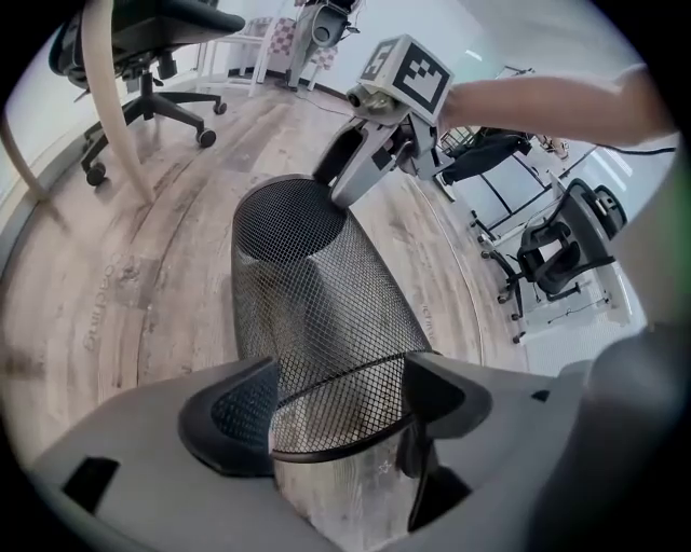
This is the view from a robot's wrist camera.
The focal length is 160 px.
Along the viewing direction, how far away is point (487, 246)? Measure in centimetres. 126.4
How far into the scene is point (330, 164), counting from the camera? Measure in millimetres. 205
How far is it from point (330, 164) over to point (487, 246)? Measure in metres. 1.792
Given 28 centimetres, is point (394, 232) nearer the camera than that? Nope.
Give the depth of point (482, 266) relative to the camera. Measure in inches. 38.5
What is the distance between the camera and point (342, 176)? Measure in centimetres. 15.4
